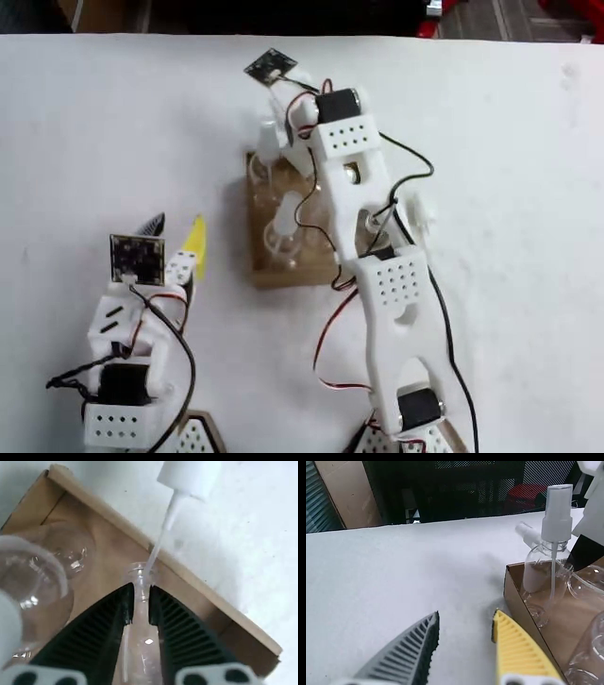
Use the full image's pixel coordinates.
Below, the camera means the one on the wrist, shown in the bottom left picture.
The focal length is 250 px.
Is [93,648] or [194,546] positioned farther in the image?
[194,546]

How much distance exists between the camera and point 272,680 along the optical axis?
0.709ft

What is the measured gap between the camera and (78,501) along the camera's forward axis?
0.575ft

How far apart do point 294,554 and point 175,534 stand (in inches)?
3.81

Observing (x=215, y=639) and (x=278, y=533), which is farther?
(x=278, y=533)

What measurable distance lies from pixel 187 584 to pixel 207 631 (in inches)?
3.69

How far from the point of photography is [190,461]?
0.120 meters

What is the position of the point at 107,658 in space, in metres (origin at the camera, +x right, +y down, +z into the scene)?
(-0.016, 0.032, 0.097)

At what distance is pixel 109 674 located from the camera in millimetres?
102

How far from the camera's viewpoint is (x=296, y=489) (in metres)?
0.189

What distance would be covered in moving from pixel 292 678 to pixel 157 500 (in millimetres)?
188

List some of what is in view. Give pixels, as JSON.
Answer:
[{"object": "clear bottle", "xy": [141, 576]}, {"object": "capped bottle", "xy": [18, 583]}]

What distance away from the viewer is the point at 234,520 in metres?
0.188

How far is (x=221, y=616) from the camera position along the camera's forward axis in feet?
0.670

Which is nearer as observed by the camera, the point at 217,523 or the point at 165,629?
the point at 165,629

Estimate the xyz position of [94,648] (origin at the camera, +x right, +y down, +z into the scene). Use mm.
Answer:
(-20, 27, 93)

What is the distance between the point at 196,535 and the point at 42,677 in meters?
0.143

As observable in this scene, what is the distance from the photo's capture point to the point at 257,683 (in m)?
0.076
